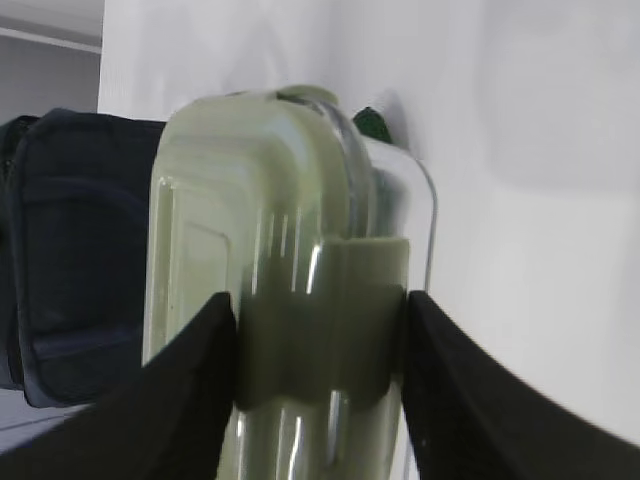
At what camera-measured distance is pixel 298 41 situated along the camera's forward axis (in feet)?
1.376

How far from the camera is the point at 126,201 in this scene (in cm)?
37.1

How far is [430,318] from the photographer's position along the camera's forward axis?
4.01 inches

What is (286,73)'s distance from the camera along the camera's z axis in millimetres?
433

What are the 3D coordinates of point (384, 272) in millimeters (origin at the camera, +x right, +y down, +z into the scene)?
(13, 11, 105)

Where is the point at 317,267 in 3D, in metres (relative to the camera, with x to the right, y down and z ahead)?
(-0.001, 0.009, 0.100)

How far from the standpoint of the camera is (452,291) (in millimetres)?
304

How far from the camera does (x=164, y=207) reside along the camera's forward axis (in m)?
0.158

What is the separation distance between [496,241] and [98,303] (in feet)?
0.932

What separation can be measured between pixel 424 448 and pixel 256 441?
0.125 feet

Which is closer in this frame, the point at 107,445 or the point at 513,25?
the point at 107,445

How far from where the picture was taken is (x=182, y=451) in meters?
0.074

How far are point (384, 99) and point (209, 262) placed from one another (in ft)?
0.802

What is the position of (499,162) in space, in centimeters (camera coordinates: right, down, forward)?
(10.0, -3.4, 27.8)

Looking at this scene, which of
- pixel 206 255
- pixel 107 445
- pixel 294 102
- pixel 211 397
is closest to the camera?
pixel 107 445

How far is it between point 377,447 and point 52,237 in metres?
0.310

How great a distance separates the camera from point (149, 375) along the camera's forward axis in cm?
8.3

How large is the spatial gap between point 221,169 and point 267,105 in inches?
0.79

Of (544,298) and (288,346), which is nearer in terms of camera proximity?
(288,346)

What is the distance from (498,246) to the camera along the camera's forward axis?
279 millimetres

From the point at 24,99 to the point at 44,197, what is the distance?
1325 mm

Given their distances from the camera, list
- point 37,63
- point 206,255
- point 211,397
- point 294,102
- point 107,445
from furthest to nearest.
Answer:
point 37,63 > point 206,255 > point 294,102 > point 211,397 > point 107,445

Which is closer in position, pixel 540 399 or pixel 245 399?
pixel 540 399
